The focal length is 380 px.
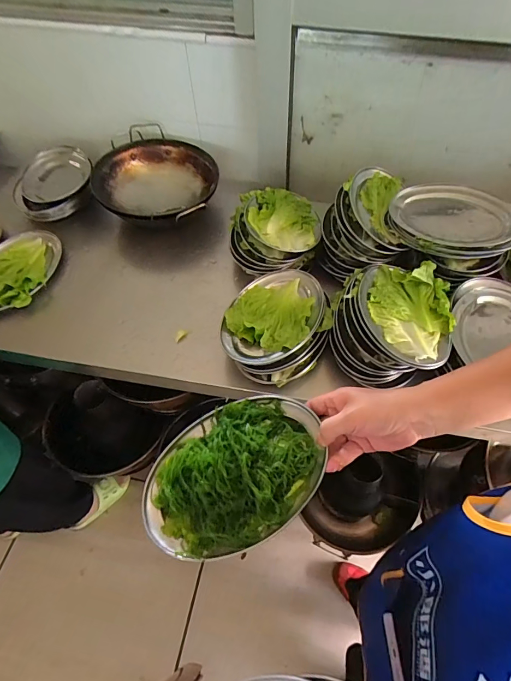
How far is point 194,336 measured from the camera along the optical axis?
0.685 metres

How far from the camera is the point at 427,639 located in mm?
362

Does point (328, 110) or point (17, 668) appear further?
point (17, 668)

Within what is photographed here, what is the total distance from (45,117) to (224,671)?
1.433 m

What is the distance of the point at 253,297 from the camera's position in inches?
26.40

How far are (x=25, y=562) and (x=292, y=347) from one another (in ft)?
3.846

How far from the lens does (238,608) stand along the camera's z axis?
1077mm

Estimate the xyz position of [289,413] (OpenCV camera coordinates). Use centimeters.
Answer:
(4.2, 8.9, 45.4)

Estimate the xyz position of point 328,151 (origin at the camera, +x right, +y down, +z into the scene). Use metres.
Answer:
(0.157, -0.401, 0.821)

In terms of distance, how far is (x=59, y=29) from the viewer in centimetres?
75.4

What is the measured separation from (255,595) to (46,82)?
139.2 cm

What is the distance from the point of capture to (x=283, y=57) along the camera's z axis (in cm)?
66.1

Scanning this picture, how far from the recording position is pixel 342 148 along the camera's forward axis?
808 millimetres

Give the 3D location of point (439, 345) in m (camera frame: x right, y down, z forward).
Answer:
(0.278, 0.008, 0.563)

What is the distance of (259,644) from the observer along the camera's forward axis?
1.024 meters

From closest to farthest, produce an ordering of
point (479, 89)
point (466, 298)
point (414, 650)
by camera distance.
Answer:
point (414, 650) → point (466, 298) → point (479, 89)

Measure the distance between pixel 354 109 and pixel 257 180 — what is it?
0.258 m

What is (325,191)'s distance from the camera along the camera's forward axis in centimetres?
89.8

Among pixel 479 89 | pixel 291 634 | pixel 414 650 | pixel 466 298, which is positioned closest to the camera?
pixel 414 650

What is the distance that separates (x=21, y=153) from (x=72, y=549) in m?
1.133

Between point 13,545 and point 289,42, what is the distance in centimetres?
151.0

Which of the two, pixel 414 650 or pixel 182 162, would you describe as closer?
pixel 414 650

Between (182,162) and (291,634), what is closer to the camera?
(182,162)
